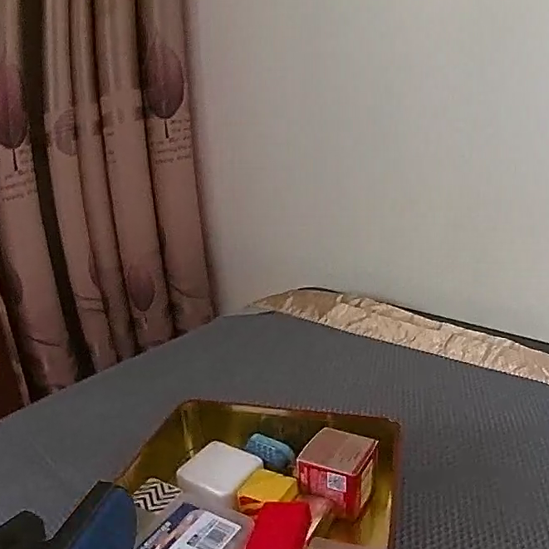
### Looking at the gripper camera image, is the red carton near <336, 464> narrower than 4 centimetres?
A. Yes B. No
B

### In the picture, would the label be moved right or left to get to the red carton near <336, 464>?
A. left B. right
B

